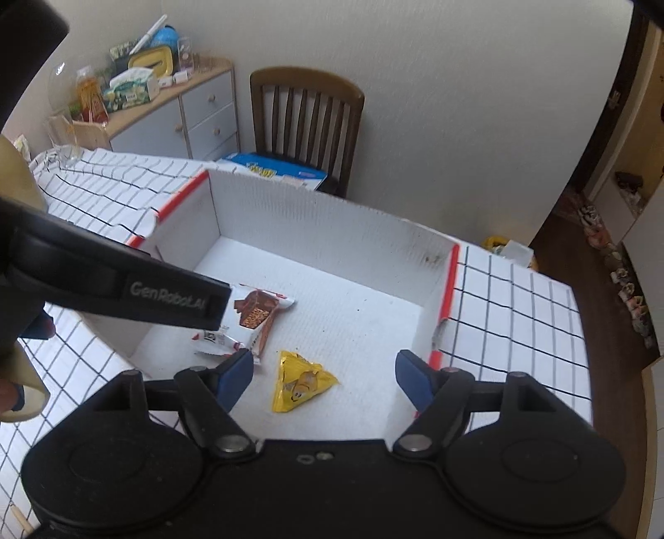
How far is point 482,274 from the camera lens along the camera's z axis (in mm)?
375

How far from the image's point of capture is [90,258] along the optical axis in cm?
8.3

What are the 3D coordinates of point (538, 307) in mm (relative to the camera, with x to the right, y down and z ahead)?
(292, 34, 347)

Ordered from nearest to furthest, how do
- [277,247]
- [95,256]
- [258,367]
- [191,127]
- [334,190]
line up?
[95,256] → [258,367] → [277,247] → [191,127] → [334,190]

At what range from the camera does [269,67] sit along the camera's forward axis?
83.6 centimetres

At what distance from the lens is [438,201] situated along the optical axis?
107.7 centimetres

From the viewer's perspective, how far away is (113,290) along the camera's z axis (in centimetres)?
9.2

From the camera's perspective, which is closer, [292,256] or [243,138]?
[292,256]

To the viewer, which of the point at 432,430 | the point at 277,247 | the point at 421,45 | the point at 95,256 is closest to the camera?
the point at 432,430

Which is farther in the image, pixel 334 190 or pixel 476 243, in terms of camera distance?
pixel 476 243

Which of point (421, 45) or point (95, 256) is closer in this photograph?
point (95, 256)

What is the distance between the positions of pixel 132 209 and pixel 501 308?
55.2 centimetres

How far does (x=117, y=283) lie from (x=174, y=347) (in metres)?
0.22

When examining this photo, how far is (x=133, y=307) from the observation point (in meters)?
0.10

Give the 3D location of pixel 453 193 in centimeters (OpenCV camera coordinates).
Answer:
(47.1, -32.7, 102.9)

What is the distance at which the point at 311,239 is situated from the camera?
0.33m

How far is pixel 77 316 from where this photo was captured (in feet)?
0.96

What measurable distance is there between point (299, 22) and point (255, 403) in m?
1.03

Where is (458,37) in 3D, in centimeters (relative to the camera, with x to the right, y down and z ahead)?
(38.0, -70.0, 60.6)

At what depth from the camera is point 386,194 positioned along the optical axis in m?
1.13

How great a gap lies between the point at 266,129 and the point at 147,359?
1.02 metres

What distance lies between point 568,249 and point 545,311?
1789 mm

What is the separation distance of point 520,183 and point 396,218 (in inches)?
36.39
